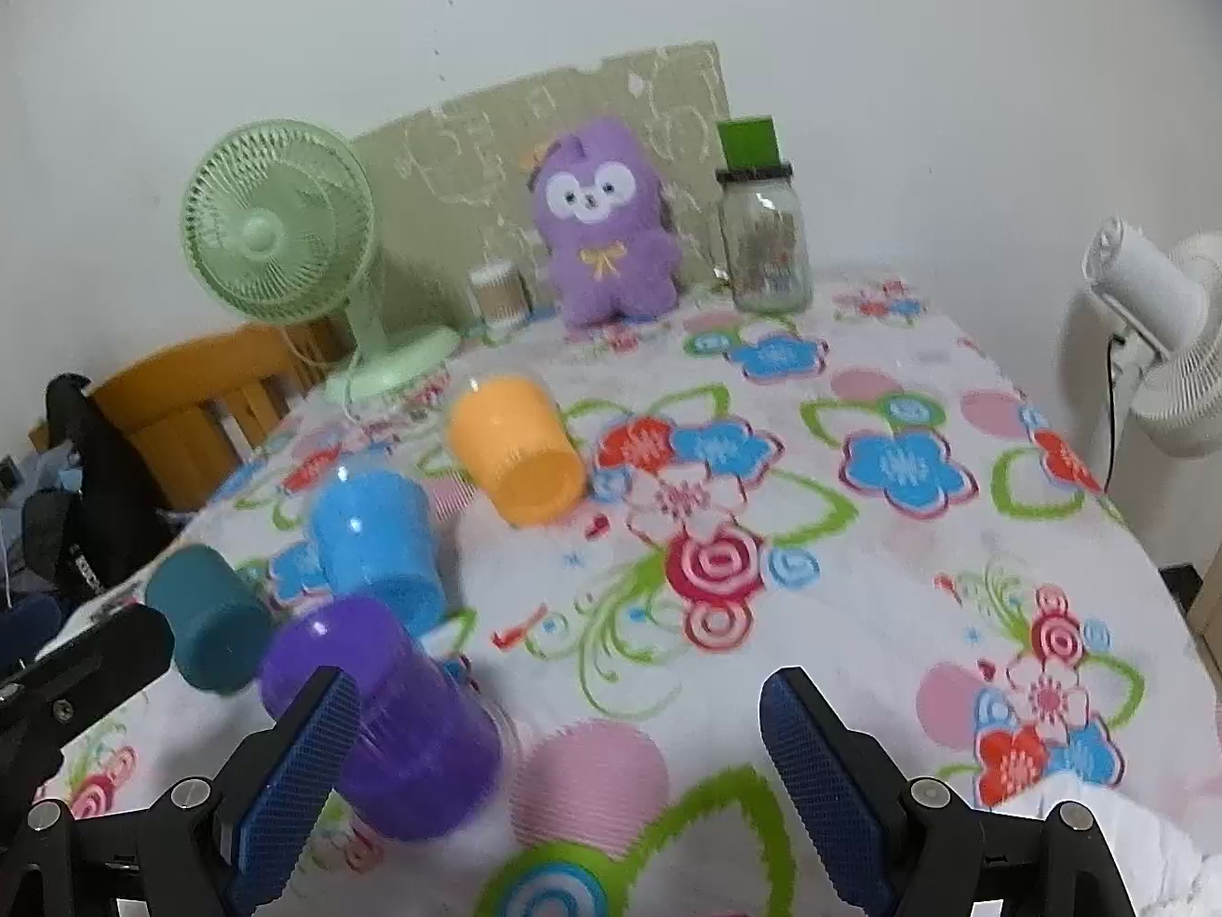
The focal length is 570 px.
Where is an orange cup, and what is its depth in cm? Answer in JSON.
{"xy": [508, 439], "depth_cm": 30.3}
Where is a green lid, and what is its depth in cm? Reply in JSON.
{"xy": [746, 141], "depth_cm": 39.6}
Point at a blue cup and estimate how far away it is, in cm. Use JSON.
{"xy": [369, 519], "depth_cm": 26.7}
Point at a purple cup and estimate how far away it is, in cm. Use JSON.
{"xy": [421, 767], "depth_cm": 16.7}
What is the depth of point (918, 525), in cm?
24.2
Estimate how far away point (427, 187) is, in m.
0.594
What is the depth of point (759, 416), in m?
0.354
